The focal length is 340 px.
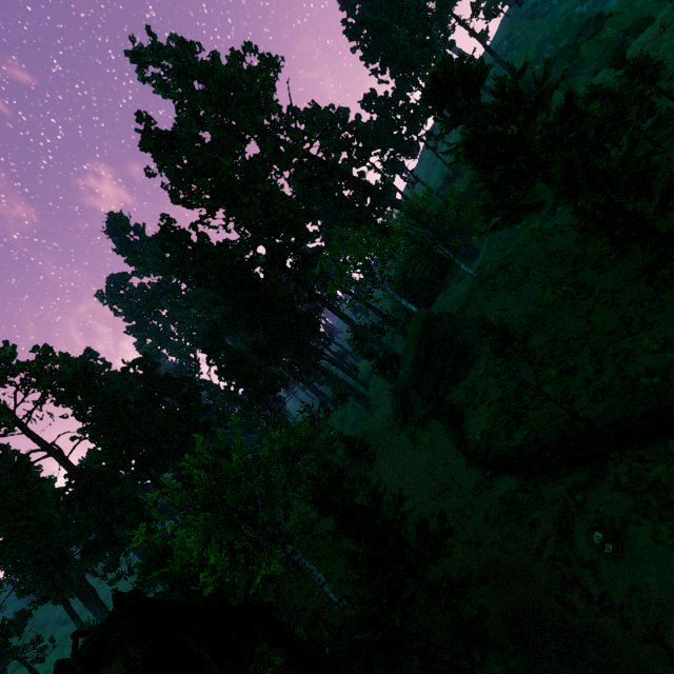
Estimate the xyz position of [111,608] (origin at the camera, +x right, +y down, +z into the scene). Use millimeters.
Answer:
(-53206, 63872, 79375)

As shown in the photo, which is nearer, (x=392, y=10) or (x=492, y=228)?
(x=492, y=228)

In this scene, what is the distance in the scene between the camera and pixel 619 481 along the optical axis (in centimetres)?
859

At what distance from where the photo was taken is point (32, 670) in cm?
4559

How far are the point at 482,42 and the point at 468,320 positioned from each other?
59.2 meters

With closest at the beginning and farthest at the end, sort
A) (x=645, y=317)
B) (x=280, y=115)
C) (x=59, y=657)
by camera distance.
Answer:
(x=645, y=317), (x=280, y=115), (x=59, y=657)

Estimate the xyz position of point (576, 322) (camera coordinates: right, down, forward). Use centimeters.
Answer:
(1192, -71, 1677)

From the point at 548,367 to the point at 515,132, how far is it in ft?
34.9

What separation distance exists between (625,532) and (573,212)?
361 inches

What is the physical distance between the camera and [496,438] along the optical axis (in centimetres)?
1533

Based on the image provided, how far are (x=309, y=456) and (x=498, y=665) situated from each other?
327 inches

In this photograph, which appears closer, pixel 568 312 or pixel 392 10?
pixel 568 312

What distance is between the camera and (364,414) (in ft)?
136

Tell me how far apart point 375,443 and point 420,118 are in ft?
184

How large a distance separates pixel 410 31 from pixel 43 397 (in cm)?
8140

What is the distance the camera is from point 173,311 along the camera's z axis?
249ft

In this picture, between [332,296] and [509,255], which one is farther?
[332,296]

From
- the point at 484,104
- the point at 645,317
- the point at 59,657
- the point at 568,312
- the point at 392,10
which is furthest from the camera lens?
the point at 59,657

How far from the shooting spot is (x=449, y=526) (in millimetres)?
9703

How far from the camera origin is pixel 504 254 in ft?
115

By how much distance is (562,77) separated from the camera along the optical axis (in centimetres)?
1491

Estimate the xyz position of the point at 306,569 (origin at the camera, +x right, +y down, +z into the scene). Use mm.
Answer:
(-1264, 9781, 14195)

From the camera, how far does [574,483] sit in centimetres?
1002
